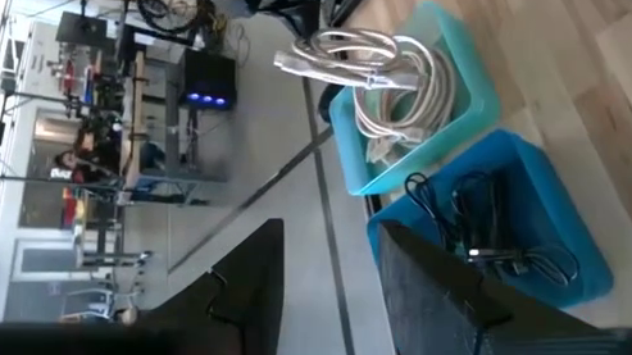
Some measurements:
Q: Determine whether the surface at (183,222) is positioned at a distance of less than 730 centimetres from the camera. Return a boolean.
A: true
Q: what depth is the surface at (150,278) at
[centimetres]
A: 456.8 centimetres
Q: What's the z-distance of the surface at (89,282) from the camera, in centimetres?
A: 409.4 centimetres
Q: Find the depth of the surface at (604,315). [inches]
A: 16.3 inches
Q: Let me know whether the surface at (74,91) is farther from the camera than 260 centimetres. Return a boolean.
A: true
